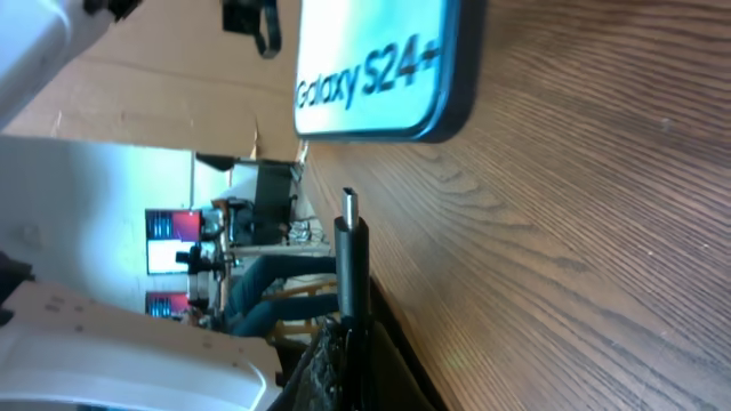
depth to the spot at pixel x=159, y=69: 63.7 centimeters
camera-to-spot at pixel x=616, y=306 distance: 21.4 centimeters
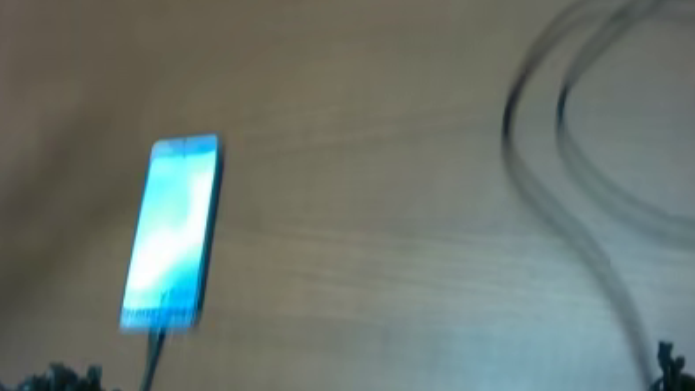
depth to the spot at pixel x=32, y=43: 68.3 centimeters
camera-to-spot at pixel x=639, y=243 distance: 38.0 centimeters
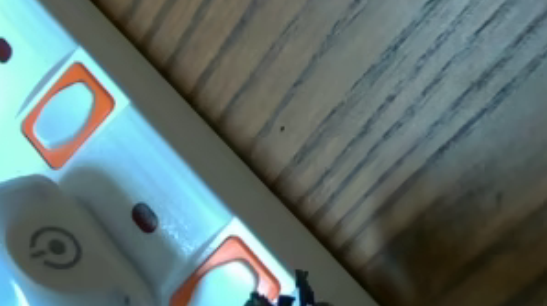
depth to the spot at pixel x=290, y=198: 14.0 centimeters
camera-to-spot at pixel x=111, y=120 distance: 13.5 centimeters
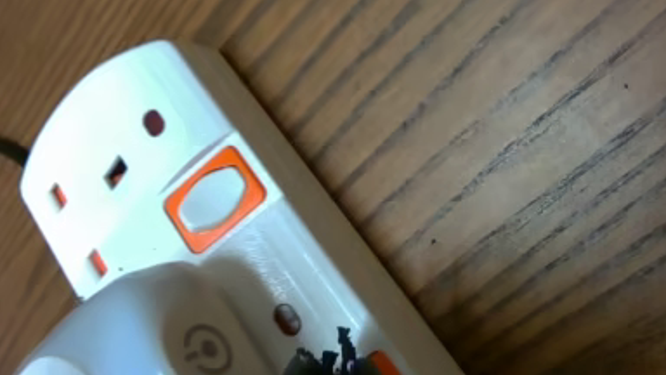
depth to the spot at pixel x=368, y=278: 12.2 centimeters
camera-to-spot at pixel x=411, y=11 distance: 12.4 centimeters
